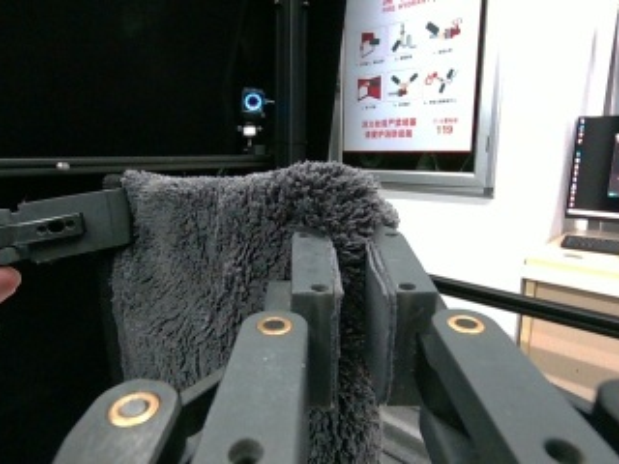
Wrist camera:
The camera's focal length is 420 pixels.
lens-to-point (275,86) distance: 4.6 ft
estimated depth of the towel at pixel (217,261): 0.5 ft
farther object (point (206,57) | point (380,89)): Point (380,89)
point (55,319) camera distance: 3.7 ft
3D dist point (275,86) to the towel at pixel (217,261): 4.5 ft
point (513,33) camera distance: 3.8 ft
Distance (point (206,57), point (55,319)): 2.9 ft
